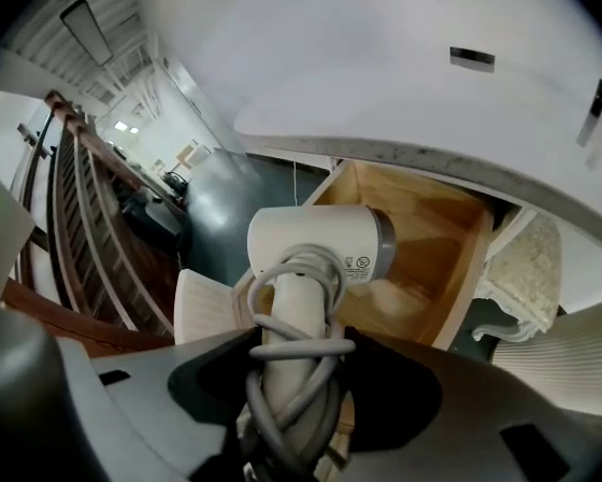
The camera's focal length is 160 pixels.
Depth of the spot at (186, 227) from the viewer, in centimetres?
167.2 centimetres
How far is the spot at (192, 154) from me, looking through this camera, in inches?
146.8 inches
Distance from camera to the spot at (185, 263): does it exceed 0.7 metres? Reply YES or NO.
YES
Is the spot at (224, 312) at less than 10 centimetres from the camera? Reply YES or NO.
NO
